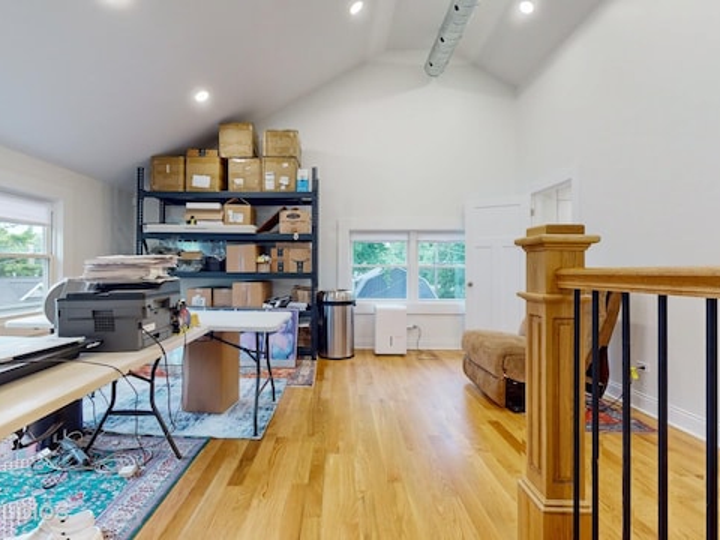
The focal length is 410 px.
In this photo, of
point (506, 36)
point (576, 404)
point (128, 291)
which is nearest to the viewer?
point (576, 404)

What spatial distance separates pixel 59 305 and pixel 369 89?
4467 millimetres

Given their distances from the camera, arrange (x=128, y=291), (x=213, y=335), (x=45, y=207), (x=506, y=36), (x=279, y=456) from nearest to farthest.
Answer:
(x=128, y=291) → (x=279, y=456) → (x=213, y=335) → (x=45, y=207) → (x=506, y=36)

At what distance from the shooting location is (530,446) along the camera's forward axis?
1.31 meters

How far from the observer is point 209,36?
3.22m

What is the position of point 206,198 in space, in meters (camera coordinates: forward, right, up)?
(4.46, -1.74, 0.80)

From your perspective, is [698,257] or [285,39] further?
[285,39]

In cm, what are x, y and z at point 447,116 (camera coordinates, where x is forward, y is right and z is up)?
(513, 107, 192)

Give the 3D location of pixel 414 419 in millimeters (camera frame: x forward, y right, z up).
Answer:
(2818, 367, -1024)

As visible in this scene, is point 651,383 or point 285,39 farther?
point 285,39

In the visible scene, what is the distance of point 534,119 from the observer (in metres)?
4.62

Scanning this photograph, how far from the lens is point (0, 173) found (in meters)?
3.05

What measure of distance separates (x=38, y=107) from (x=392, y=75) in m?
3.78

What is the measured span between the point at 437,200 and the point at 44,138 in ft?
13.3

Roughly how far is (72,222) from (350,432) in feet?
11.4

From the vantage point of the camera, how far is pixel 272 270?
451 cm

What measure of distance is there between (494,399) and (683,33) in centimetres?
270

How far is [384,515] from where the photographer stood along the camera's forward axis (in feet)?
5.67

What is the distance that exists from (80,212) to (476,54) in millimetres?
4790

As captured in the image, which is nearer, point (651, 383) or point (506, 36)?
point (651, 383)

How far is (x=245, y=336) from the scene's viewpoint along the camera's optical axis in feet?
13.6

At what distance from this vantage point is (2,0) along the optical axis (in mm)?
2089

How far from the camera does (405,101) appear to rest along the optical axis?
512 cm
